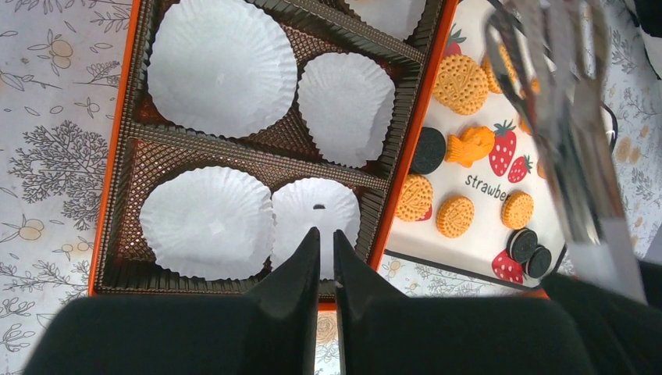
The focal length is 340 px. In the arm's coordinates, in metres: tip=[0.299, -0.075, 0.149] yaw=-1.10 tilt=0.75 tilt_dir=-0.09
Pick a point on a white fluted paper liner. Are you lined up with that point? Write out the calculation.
White fluted paper liner: pixel (208, 210)
Spot straight below the gripper: (256, 178)
Gap right in the image ~ -0.037 m
Gap up in the image ~ -0.024 m
Image right, in the arm's axes = (cos(yaw), sin(yaw)) = (cos(-1.10), sin(-1.10)) = (0.454, -0.891)
Image up, in the arm's axes = (-sin(yaw), cos(yaw)) = (0.891, 0.454)
Move = gap right * image right + gap up * image up = -0.037 * (0.454, -0.891) + (-0.024) * (0.891, 0.454) = (-0.038, 0.022) m
Target = tip + move = (0.299, -0.075) + (-0.038, 0.022) = (0.261, -0.053) m
Length of the move = sqrt((-0.038)**2 + 0.022**2) = 0.044 m
Lined up (within 0.02 m)? 0.044 >= 0.02, so no
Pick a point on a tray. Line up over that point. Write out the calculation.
Tray: pixel (139, 166)
Spot straight below the gripper: (256, 178)
Gap right in the image ~ -0.079 m
Gap up in the image ~ 0.014 m
Image right, in the arm's axes = (cos(yaw), sin(yaw)) = (cos(-1.10), sin(-1.10)) = (0.454, -0.891)
Image up, in the arm's axes = (-sin(yaw), cos(yaw)) = (0.891, 0.454)
Move = gap right * image right + gap up * image up = -0.079 * (0.454, -0.891) + 0.014 * (0.891, 0.454) = (-0.023, 0.077) m
Target = tip + move = (0.299, -0.075) + (-0.023, 0.077) = (0.276, 0.002) m
Length of the move = sqrt((-0.023)**2 + 0.077**2) = 0.080 m
Already lined up (within 0.02 m)? 0.080 >= 0.02, so no
